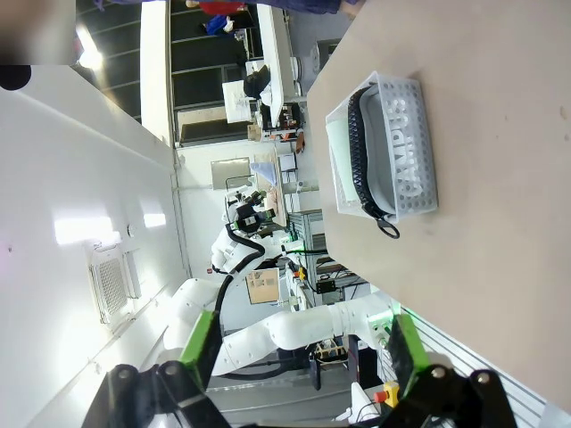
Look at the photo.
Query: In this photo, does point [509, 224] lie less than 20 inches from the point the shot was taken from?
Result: yes
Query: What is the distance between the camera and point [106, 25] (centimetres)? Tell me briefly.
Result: The range from the camera to point [106, 25] is 418.7 centimetres.
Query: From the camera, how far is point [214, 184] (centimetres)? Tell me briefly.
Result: From where the picture was taken, point [214, 184] is about 544.4 centimetres away.
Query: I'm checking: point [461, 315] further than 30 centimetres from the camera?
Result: yes
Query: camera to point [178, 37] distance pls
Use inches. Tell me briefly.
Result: Point [178, 37] appears at a camera distance of 184.2 inches.
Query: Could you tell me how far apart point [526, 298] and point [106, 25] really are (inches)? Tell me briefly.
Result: Measured point to point, point [526, 298] and point [106, 25] are 240.3 inches apart.
